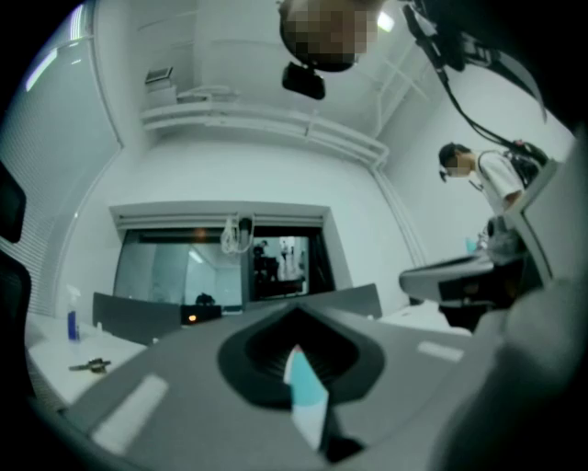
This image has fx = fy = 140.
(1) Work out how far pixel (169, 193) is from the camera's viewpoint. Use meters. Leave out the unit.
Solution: 0.880
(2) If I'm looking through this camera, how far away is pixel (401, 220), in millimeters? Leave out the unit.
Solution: 1582
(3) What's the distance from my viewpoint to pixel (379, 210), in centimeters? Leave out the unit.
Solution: 158.9
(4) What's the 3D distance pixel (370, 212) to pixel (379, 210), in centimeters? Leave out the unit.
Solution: 21.7
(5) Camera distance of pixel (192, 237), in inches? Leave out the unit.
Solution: 50.7
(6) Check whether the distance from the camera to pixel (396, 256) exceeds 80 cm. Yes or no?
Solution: Yes.
